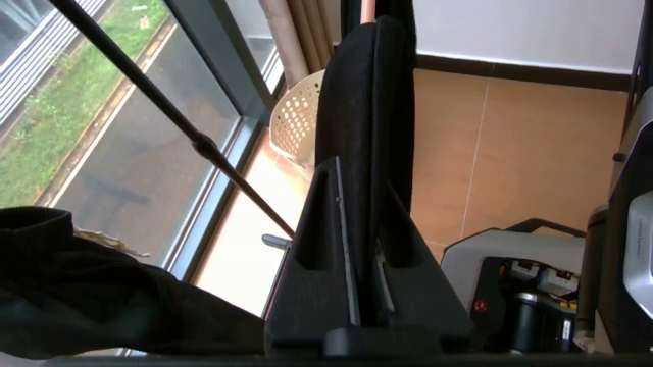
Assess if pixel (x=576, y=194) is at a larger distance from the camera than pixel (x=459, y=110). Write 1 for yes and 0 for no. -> 0
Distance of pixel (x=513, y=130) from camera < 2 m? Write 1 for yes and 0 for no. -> 1
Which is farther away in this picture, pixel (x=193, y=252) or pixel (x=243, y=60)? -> pixel (x=193, y=252)
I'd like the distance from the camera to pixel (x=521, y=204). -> 1.23 m
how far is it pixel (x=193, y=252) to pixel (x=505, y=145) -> 1.35 m
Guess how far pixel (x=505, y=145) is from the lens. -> 1.36 m
